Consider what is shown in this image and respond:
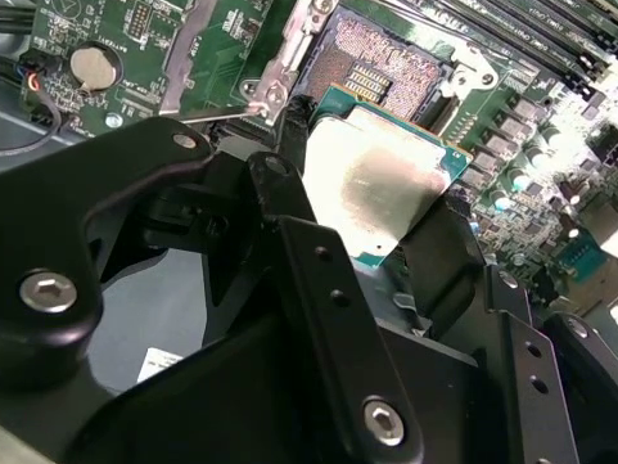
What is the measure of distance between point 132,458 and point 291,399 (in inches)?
0.87

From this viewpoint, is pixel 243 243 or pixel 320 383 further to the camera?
pixel 243 243

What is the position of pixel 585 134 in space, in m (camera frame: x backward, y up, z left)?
(-0.239, 0.048, -0.135)

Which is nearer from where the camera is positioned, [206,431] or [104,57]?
[206,431]

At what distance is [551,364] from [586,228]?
199mm

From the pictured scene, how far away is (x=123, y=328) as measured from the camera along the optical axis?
0.632ft

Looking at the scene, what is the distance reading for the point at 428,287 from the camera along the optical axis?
13.9 centimetres

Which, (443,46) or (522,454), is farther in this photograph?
(443,46)

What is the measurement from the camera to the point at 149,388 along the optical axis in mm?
65

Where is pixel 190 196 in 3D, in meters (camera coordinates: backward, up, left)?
(-0.103, 0.007, 0.024)

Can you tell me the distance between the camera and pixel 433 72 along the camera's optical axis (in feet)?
0.730

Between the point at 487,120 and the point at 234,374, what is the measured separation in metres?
0.206

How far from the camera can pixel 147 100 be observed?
0.793 ft

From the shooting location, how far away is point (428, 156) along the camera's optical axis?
13.8 centimetres

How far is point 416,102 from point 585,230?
0.407ft

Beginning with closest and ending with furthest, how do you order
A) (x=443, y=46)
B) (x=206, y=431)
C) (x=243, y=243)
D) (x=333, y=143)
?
(x=206, y=431)
(x=243, y=243)
(x=333, y=143)
(x=443, y=46)

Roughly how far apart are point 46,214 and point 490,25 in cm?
19.7

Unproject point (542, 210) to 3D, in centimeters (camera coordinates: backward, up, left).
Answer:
(-26.7, 1.2, -12.6)

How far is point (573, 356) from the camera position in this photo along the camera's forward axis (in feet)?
0.347

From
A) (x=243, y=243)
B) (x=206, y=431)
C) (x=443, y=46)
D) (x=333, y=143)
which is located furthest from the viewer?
(x=443, y=46)

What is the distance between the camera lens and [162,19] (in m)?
0.218

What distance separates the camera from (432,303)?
5.31 inches

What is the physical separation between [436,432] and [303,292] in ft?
0.095
